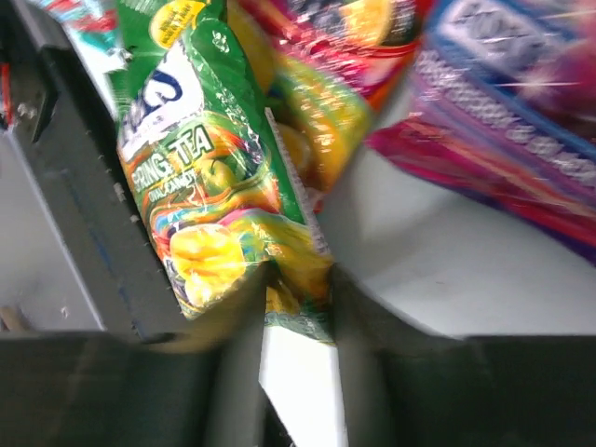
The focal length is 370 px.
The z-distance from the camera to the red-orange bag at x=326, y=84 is 13.6cm.
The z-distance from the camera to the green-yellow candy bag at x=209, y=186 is 13.6cm.
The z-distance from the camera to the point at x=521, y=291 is 12.9cm.
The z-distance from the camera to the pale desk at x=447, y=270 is 14.4cm.
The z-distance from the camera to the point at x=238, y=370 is 7.1cm.
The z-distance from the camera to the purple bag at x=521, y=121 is 9.5cm.
